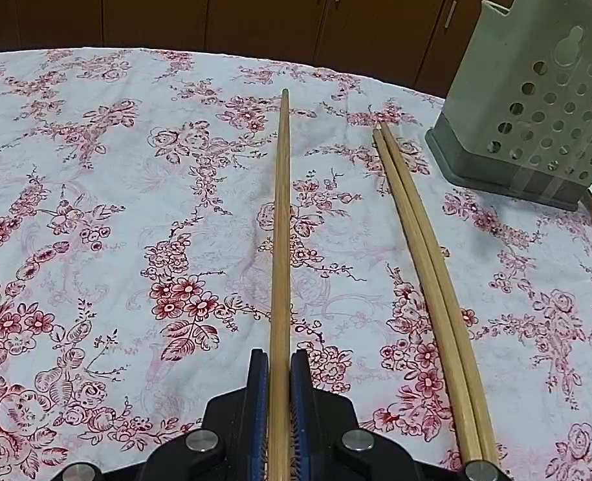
The tablecloth at (20, 264) appears at a camera distance of 13.5 cm.
From the viewpoint of this photo, the paired chopsticks at (435, 296) is 16.2 cm away.
In this photo, of the spot at pixel (556, 110) and the spot at pixel (323, 290), the more distant one is the spot at pixel (556, 110).
In the real scene, the tablecloth at (20, 264) and the utensil holder at (558, 101) are separated by 28.4 cm, point to point.
The 3D distance between the paired chopsticks at (435, 296) and the spot at pixel (556, 110) comes to 14.2 cm.
From the camera's viewpoint, the farther of the utensil holder at (558, 101) and the spot at pixel (313, 430) is the utensil holder at (558, 101).
